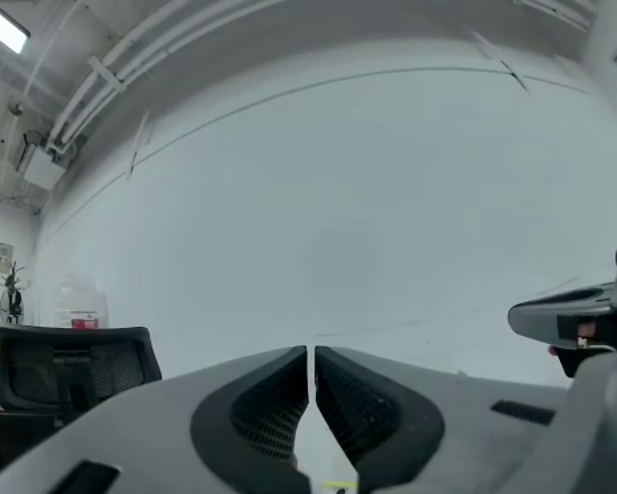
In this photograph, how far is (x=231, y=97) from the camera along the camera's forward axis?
3.438ft

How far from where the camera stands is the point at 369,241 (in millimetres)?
615

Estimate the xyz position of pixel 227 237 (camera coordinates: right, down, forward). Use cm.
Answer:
(-31.9, -4.0, 75.8)

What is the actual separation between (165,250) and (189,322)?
375 mm

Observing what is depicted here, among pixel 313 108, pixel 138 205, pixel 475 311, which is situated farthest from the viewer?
pixel 138 205

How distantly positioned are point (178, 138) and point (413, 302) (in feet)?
4.94

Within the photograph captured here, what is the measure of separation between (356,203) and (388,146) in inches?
10.68

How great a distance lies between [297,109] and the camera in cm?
84.5

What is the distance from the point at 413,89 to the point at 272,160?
0.73 m

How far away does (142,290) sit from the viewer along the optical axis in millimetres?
836

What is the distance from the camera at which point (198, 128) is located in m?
1.02

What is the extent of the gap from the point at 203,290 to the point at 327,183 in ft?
2.04

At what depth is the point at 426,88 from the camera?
0.71m

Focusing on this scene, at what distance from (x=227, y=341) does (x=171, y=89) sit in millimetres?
2239

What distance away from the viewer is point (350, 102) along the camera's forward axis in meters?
0.78

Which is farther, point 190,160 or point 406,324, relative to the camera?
point 190,160

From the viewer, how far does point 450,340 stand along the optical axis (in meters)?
0.48

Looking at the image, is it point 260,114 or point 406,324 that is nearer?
point 406,324

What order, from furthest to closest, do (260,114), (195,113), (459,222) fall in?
(195,113), (260,114), (459,222)

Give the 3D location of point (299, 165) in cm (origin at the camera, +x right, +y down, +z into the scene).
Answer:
(-3.7, -32.1, 75.4)

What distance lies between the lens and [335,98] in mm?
809

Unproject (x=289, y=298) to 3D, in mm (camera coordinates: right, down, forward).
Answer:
(-60, 166, 635)
